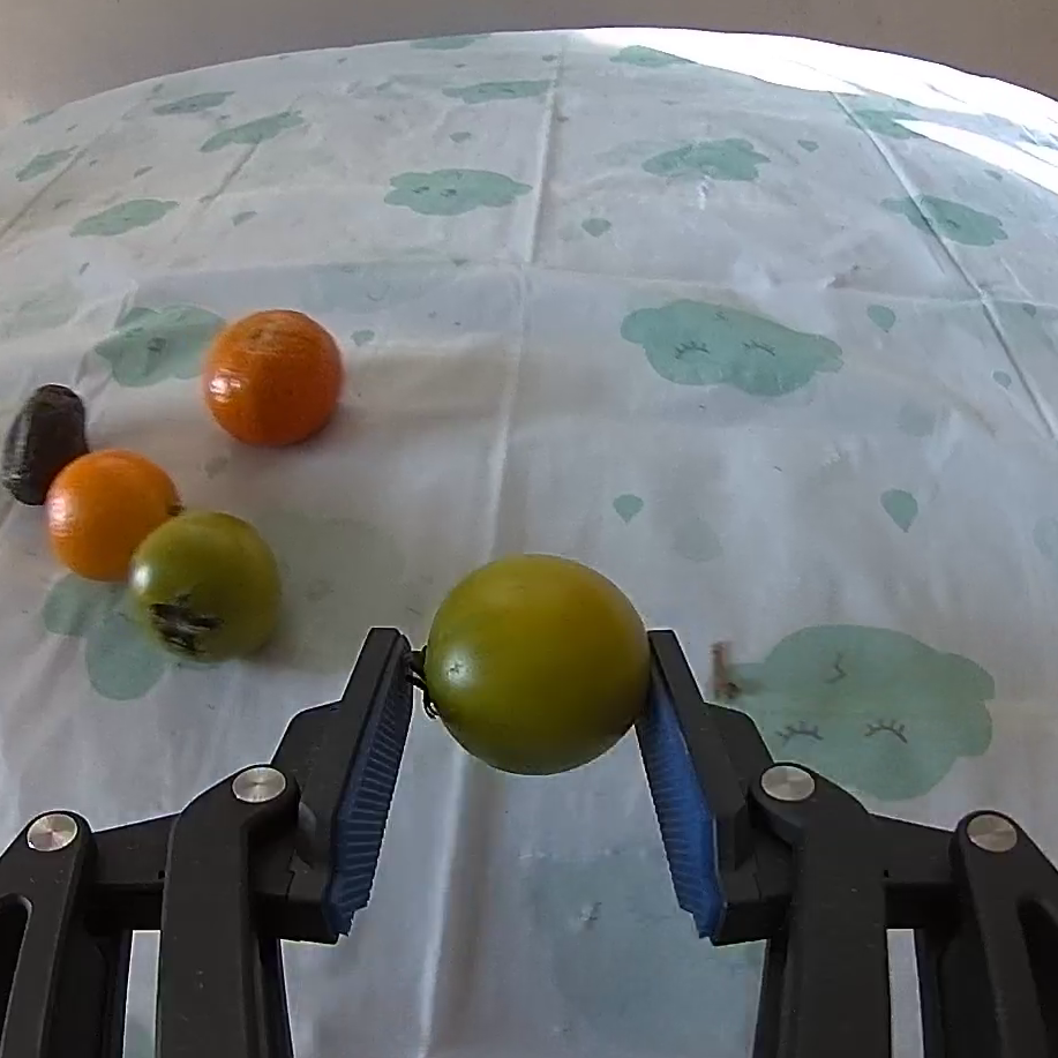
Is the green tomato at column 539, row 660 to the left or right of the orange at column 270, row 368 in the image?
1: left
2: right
2
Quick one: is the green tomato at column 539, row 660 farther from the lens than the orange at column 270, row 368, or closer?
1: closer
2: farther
1
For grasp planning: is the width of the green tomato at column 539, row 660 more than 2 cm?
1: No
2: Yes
2
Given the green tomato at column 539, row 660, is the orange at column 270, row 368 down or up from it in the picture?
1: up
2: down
1
